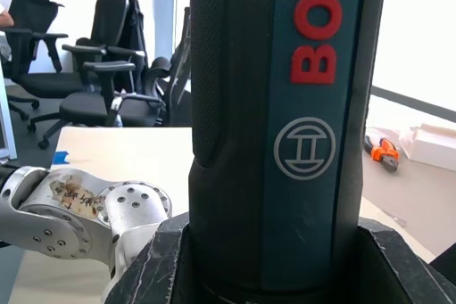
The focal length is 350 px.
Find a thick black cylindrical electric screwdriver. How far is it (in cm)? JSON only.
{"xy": [284, 41], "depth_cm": 5.9}
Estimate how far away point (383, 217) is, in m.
0.45
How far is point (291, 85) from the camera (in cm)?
6.1
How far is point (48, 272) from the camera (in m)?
0.29
